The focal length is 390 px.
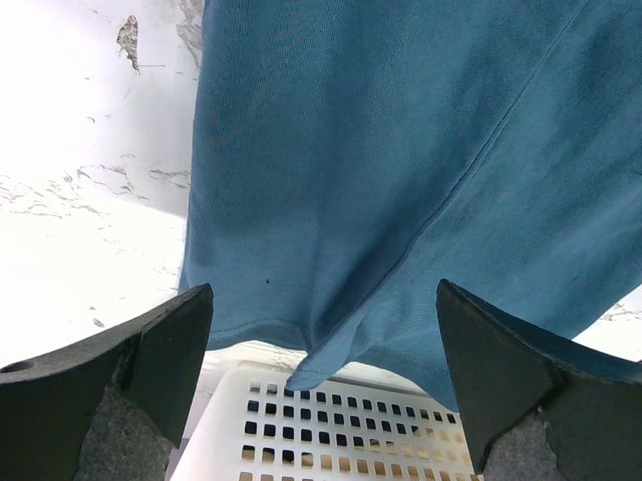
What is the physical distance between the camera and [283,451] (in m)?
0.207

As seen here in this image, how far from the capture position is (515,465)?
8.8 centimetres

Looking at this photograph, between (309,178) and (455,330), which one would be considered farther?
(309,178)

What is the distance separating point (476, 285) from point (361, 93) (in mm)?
114

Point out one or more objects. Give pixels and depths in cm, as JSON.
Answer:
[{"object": "perforated white basket", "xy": [331, 431], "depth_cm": 22.7}]

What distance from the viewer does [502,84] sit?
121 millimetres

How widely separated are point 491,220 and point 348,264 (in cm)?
6.2

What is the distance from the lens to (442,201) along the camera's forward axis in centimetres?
14.7

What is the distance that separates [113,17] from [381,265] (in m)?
0.128

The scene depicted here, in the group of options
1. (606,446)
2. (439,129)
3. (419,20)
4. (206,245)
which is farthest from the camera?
(206,245)

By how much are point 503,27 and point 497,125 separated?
0.029 metres

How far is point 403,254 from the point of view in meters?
0.154

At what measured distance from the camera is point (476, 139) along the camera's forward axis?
13.3 centimetres

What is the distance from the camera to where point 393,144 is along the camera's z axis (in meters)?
0.135

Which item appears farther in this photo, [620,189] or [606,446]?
[620,189]

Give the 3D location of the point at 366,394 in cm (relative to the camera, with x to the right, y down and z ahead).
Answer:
(2.6, 10.1, 26.0)

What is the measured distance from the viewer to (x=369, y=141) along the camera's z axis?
5.29 inches

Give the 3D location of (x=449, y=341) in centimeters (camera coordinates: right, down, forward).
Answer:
(4.2, 3.4, 13.3)
